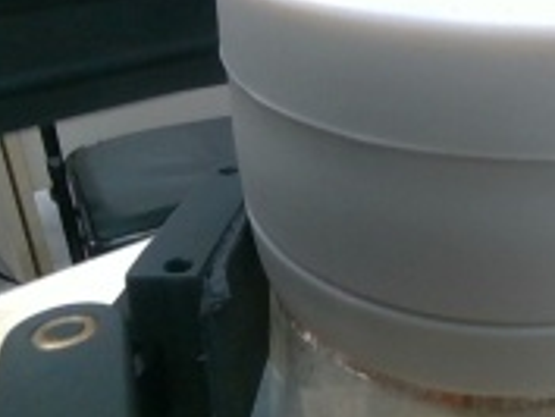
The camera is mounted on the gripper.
the jar at x=509, y=167 observed depth: 5.3 cm.
distance camera to pixel x=255, y=227: 7.8 cm.
distance from camera to pixel x=315, y=202: 6.4 cm.
distance from camera to pixel x=95, y=399: 6.5 cm.
pixel x=83, y=355 camera range: 7.1 cm.
